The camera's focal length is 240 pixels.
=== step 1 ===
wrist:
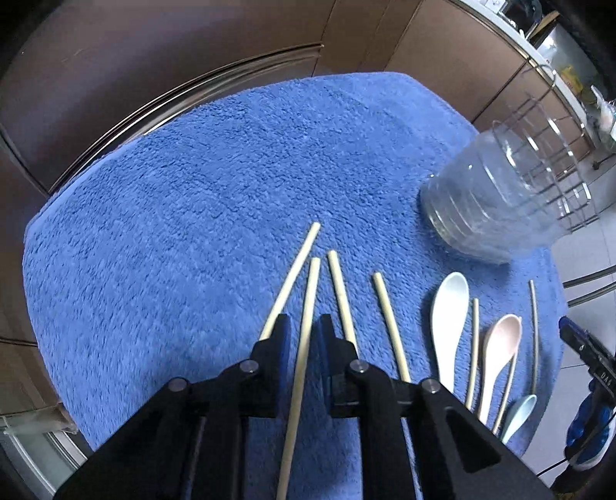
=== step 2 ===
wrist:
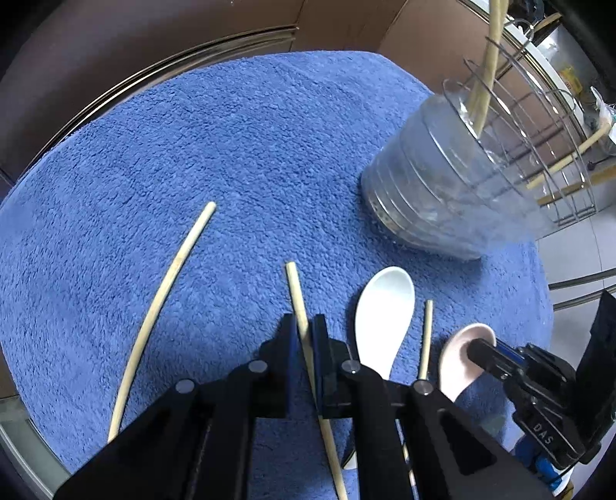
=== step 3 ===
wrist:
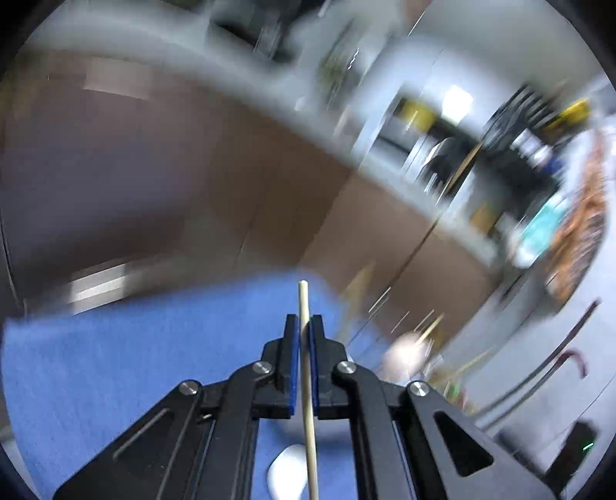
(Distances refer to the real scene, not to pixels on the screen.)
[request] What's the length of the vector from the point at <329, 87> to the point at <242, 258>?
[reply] Around 134.9 cm.
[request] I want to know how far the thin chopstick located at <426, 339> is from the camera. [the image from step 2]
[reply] Around 13.6 cm.
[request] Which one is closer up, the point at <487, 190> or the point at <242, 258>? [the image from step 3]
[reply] The point at <242, 258>.
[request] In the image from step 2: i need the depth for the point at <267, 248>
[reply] Around 12.3 cm.
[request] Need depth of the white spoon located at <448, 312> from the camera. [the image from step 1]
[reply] Around 13.8 cm.
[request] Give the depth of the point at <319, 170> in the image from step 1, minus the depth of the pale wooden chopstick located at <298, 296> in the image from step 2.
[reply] 4.1 cm.
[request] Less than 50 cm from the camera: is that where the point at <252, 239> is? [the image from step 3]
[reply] No.
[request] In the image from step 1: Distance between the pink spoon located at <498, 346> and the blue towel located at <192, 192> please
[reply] Around 25.9 cm.
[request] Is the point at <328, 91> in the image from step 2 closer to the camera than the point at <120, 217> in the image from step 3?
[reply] Yes.
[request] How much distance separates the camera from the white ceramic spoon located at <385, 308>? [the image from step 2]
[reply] Around 11.7 cm.
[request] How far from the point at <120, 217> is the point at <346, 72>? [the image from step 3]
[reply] Around 147.3 cm.
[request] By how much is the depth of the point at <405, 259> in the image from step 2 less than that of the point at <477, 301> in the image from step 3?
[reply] 75.3 cm.
